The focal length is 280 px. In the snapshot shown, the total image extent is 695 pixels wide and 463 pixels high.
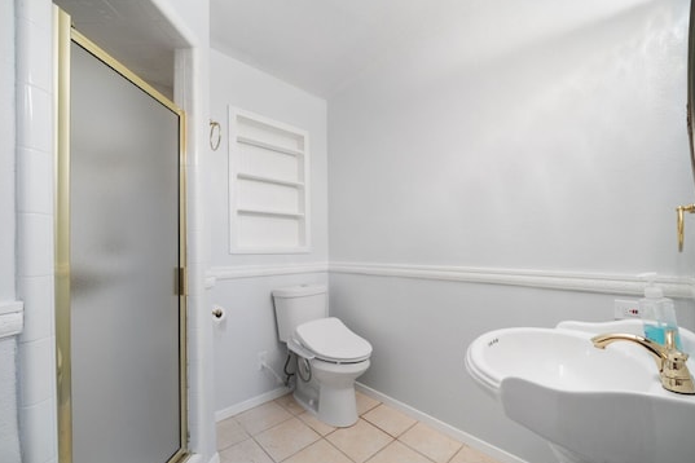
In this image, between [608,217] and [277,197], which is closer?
[608,217]

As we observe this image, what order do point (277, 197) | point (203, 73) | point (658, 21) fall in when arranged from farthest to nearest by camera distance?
point (277, 197) > point (203, 73) > point (658, 21)

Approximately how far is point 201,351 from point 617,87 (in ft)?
6.66

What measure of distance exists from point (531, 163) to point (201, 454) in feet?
6.48

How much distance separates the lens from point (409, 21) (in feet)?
5.15

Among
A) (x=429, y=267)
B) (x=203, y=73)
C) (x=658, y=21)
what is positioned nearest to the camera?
(x=658, y=21)

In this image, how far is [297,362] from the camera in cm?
195

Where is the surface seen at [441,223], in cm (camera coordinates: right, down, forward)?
(55, -4, 156)

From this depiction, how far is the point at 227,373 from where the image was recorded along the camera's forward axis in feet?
5.72

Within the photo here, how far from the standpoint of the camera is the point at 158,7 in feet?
3.55

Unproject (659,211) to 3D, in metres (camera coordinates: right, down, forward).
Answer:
(1.11, -0.07, 0.95)

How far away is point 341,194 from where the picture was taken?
219 cm

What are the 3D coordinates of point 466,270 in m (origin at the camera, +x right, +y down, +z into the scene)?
(0.63, 0.21, 1.43)

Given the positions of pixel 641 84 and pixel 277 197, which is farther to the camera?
pixel 277 197

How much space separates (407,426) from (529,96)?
1.85 m

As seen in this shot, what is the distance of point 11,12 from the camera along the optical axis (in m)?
0.64

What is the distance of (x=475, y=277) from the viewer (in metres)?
1.39

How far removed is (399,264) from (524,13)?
1393 millimetres

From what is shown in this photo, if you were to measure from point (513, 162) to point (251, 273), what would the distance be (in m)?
1.66

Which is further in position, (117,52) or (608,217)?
(117,52)

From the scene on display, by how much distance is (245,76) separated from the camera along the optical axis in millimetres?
1932

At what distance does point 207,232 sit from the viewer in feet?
4.43

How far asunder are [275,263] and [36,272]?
4.56 ft
